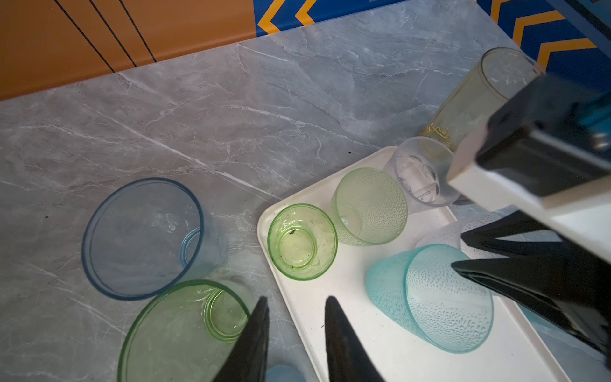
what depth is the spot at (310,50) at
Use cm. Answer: 42.5 cm
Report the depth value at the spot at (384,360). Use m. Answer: 0.262 m
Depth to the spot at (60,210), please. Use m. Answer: 0.290 m
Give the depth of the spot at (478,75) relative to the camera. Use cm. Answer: 24.8 cm
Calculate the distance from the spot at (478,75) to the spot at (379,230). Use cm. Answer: 20.9 cm
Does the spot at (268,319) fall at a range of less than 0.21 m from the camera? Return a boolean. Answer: True
